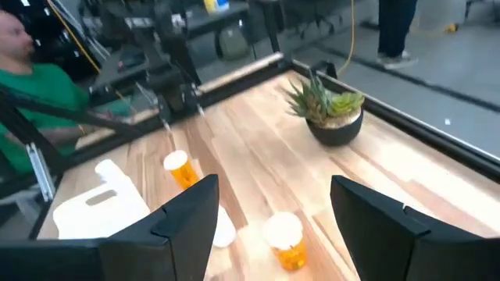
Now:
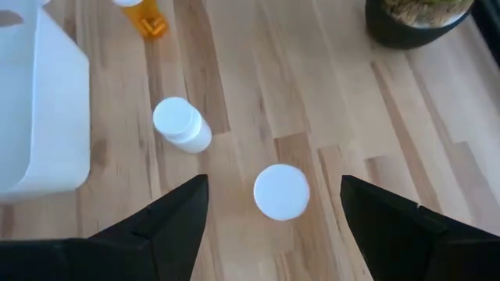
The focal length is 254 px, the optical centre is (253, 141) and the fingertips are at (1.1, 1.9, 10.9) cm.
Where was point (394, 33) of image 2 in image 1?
[330, 135]
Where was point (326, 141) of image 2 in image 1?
[316, 209]
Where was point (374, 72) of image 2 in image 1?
[333, 161]
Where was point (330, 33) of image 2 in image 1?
[298, 150]
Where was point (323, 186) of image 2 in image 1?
[326, 240]
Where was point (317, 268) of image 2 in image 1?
out of view
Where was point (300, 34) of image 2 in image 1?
[279, 156]
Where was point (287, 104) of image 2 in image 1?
[282, 195]
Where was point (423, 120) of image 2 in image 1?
[379, 176]
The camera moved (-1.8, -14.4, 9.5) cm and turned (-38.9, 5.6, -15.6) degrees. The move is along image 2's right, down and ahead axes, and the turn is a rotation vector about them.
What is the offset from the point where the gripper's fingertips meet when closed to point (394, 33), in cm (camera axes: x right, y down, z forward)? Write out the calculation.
Match in image 1: (330, 135)
Lens distortion: small
With the camera's turn undone = (330, 135) rotated by (38.9, -5.6, 15.6) degrees = (346, -41)
Parallax in y = -41 − 33 = -74 px
Pixels from centre = -41 − 141 = -182 px
Depth = (focal length × move down − pixels from centre × move ahead) ÷ parallax = (254 × (-14.4) − (-182) × 9.5) ÷ (-74) = (-3657.6 − (-1729)) ÷ (-74) = -1928.6 ÷ (-74) = 26.1 cm
Right of the camera ≈ 14.7 cm
Down from the camera ≈ -11.3 cm
From the fingertips = (right, down, depth) − fingertips = (14.7, -11.3, 26.1) − (1.1, 1.9, 10.9) = (13.6, -13.2, 15.2) cm
Is that point where the fingertips would close? no
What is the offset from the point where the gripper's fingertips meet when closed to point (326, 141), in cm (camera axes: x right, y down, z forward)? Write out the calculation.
Match in image 1: (316, 209)
Lens distortion: small
With the camera's turn undone = (316, 209) rotated by (38.9, -5.6, 15.6) degrees = (295, 43)
Parallax in y = 43 − 141 = -98 px
Pixels from centre = 43 − 141 = -98 px
Depth = (focal length × move down − pixels from centre × move ahead) ÷ parallax = (254 × (-14.4) − (-98) × 9.5) ÷ (-98) = (-3657.6 − (-931)) ÷ (-98) = -2726.6 ÷ (-98) = 27.8 cm
Right of the camera = (x − centre x) × depth ÷ focal length = (326 − 253) × 27.8 ÷ 254 = 8.0 cm
Down from the camera = (y − centre y) × depth ÷ focal length = (141 − 141) × 27.8 ÷ 254 = 0.0 cm
From the fingertips = (right, down, depth) − fingertips = (8.0, 0.0, 27.8) − (1.1, 1.9, 10.9) = (6.9, -1.9, 16.9) cm
Is that point where the fingertips would close? no
